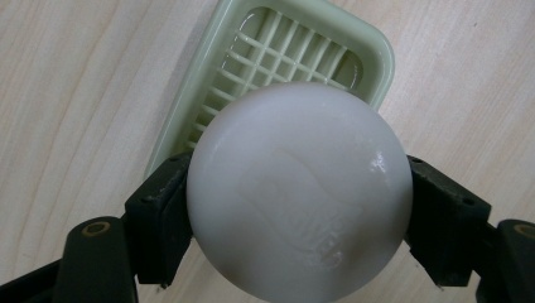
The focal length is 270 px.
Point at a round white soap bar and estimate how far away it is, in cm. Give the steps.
Location: (299, 179)
Edge pixels: (187, 193), (411, 193)
Apparent size = 411 − 187 = 224 px
Real size ≈ 6.3 cm
Distance = focal length × real size / apparent size = 270 × 6.3 / 224 = 7.6 cm
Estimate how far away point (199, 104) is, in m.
0.13
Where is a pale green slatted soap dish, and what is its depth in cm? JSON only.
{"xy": [275, 41], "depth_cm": 13.7}
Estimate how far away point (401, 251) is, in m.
0.17
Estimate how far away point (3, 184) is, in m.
0.16
